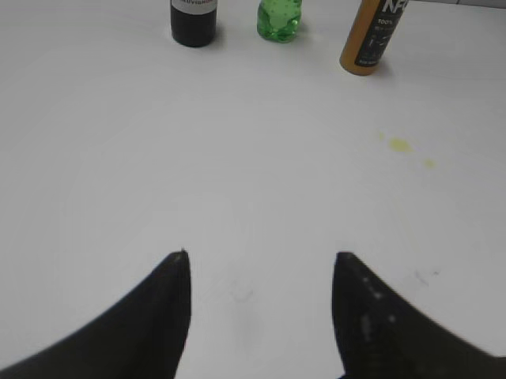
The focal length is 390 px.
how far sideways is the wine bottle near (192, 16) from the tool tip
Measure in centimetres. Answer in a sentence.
Centering the tool tip on the wine bottle near (192, 16) calls for a sideways translation of 8.0 centimetres left.
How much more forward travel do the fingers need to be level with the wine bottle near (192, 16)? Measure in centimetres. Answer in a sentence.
Along the tool axis, the wine bottle near (192, 16) sits beyond the tool tip by 40.6 centimetres.
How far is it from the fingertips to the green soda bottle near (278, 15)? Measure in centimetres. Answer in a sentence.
The distance separating the green soda bottle near (278, 15) from the fingertips is 44.6 centimetres.
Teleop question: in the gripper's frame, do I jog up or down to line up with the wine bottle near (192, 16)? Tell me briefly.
Shift up.
